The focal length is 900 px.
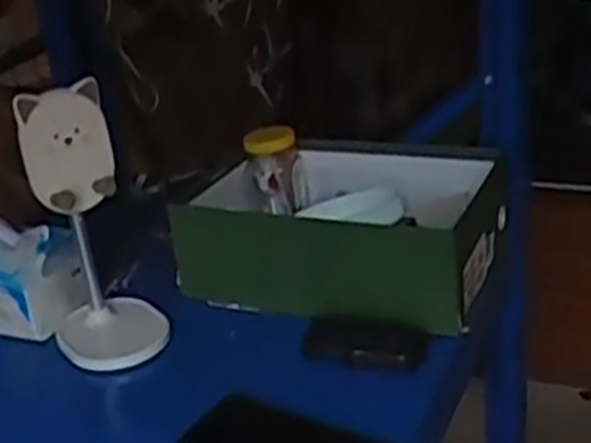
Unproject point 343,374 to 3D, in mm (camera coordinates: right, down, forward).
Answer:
(42, 135, 795)

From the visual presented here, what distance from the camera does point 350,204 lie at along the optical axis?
37.56 inches

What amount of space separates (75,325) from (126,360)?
0.075m

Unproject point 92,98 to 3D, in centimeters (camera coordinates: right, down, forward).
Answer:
(-18.5, -11.2, 81.8)

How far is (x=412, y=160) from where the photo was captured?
98.1 centimetres

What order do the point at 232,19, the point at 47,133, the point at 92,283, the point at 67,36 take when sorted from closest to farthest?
the point at 47,133
the point at 92,283
the point at 67,36
the point at 232,19

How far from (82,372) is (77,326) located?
0.060 meters

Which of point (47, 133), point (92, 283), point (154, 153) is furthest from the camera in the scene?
point (154, 153)

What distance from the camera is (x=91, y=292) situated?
902mm

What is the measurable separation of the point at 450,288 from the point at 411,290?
3.4 cm

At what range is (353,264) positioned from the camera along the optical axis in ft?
2.579

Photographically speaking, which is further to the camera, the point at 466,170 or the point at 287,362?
the point at 466,170

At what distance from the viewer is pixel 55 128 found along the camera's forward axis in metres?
0.804

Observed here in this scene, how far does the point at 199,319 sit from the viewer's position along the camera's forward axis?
897 mm

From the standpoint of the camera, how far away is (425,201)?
107.3cm

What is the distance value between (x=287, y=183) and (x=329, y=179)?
0.232 ft

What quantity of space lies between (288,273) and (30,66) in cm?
69.1

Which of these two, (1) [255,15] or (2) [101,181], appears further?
(1) [255,15]

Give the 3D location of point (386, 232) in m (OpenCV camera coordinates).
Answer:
(0.078, 0.010, 0.768)

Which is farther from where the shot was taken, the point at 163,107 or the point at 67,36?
the point at 163,107

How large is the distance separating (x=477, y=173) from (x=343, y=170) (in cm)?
18.1

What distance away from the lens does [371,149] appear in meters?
1.000

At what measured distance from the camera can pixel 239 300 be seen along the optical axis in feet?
3.014
